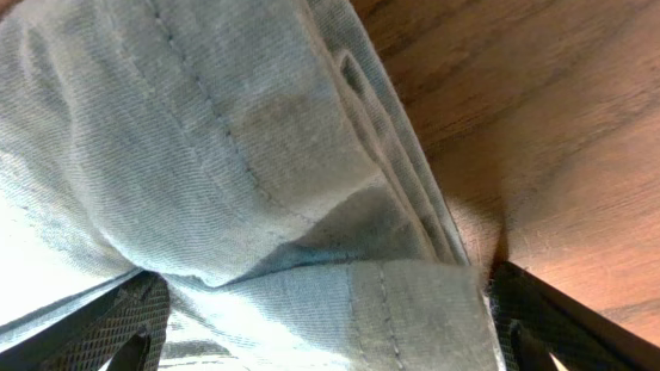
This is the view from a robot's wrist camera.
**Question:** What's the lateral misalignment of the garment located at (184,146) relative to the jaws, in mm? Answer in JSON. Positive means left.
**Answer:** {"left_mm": 25}

